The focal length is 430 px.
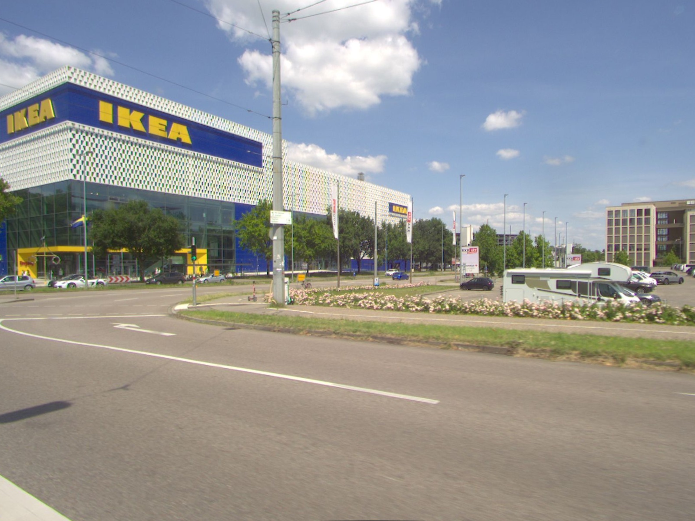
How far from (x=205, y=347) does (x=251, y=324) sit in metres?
3.48

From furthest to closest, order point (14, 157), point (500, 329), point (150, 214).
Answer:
1. point (14, 157)
2. point (150, 214)
3. point (500, 329)

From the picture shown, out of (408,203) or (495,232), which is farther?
(495,232)

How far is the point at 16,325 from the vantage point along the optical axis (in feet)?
44.7

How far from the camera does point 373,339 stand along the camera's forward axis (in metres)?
9.52

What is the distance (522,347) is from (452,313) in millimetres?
6185

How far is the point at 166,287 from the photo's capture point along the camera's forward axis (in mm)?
46400

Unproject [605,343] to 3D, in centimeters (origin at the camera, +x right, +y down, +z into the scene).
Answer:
(465, 144, 738)

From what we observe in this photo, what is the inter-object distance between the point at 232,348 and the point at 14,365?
11.3 feet

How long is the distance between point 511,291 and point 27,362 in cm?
2310

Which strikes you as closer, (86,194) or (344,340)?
(344,340)

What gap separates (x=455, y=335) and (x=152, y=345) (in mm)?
6334

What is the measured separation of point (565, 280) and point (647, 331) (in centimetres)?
1467

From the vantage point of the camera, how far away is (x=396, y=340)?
30.0 ft

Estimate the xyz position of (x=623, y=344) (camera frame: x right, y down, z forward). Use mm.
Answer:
(4829, 1422, 7170)

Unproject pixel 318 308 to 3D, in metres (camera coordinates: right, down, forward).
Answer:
(-1.12, 1.85, 17.07)

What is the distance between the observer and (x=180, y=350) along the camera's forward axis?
28.0ft

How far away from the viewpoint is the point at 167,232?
6084 cm

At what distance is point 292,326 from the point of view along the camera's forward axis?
11297 mm

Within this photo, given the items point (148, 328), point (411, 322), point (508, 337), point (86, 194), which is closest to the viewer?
point (508, 337)

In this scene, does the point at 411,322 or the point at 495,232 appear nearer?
the point at 411,322

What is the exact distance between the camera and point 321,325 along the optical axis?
10.8 m

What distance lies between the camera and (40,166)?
75720 mm
